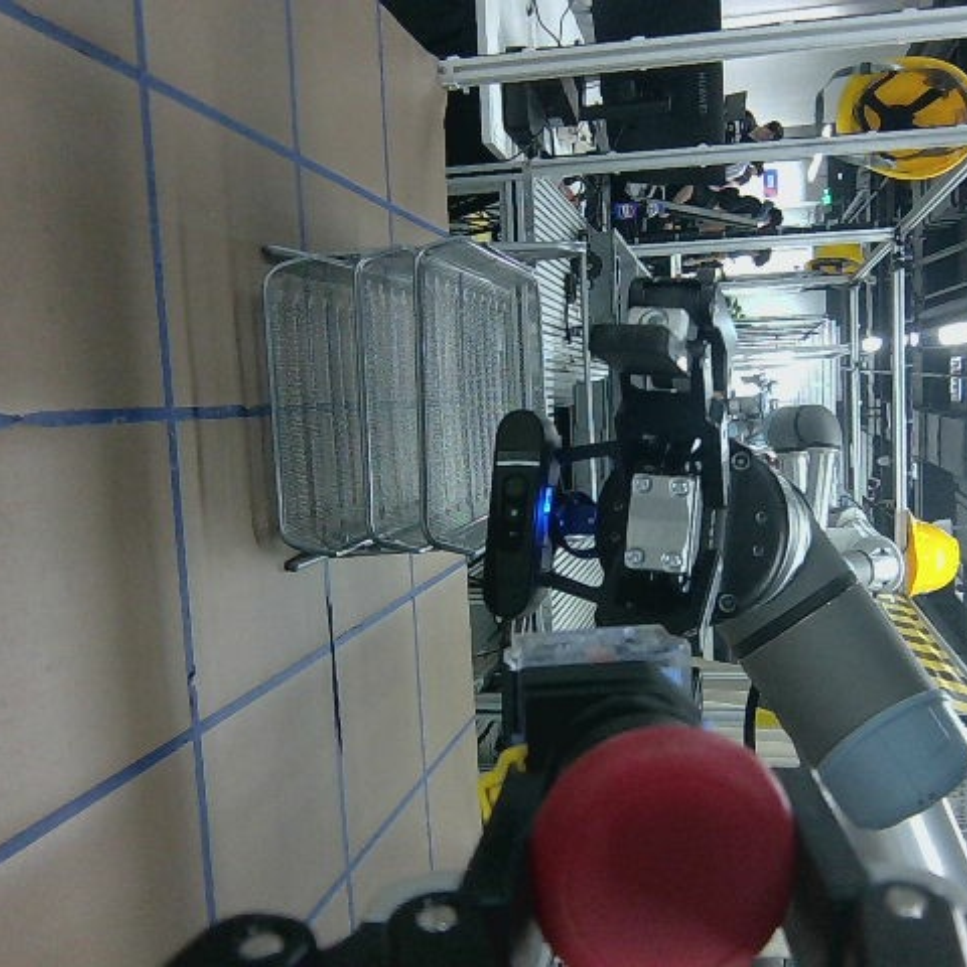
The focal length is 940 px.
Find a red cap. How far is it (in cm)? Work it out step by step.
Position in the image: (665, 845)
Edges: (530, 846), (794, 846)
Size in the image = 794 - 530 = 264 px
Real size ~ 3.5 cm
Distance from the camera = focal length * real size / size in the image = 940 * 3.5 / 264 = 12.5 cm
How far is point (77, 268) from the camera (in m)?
0.582
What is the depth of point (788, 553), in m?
0.334
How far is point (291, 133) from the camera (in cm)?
86.7
